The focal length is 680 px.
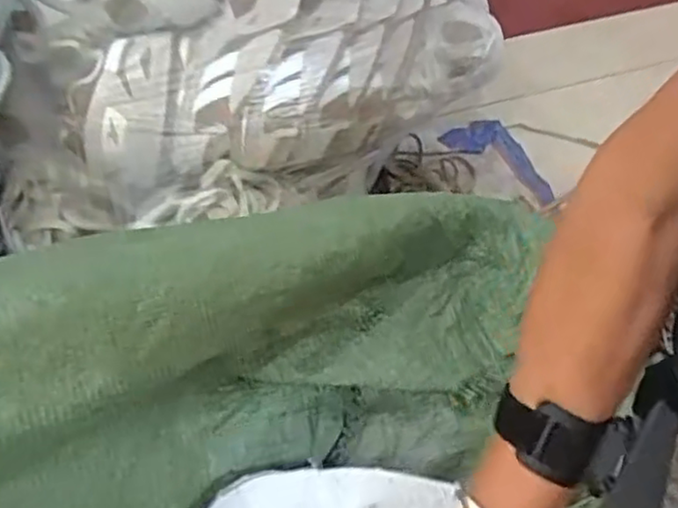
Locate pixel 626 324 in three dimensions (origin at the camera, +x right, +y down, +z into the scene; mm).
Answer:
(140, 35, 320)

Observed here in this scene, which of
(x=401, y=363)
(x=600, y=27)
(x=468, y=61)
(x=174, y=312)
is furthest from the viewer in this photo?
(x=600, y=27)

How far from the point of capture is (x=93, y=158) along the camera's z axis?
0.601 meters

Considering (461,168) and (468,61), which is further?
(461,168)

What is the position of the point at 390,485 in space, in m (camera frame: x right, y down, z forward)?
(0.037, 0.159, 0.486)

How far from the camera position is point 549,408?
34.0cm

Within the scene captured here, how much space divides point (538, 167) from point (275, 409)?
445mm

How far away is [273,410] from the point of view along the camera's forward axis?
583 millimetres

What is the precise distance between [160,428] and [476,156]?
0.516 meters

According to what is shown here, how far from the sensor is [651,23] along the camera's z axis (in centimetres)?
103.6

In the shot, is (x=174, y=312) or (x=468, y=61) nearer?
(x=174, y=312)

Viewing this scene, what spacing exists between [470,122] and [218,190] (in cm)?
42.1

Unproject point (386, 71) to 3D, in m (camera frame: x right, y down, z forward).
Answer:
(0.046, -0.176, 0.641)

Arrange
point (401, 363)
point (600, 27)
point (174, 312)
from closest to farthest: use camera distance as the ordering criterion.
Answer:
point (174, 312), point (401, 363), point (600, 27)

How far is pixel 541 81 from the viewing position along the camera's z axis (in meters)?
0.973

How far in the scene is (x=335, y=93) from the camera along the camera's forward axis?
60.8 cm

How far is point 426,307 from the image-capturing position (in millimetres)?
581

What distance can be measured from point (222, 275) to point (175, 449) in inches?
6.74

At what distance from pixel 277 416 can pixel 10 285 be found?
0.251 m

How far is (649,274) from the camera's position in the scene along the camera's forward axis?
309mm

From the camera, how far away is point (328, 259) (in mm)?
488

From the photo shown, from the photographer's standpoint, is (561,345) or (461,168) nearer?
(561,345)

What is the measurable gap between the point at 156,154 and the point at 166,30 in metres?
0.109
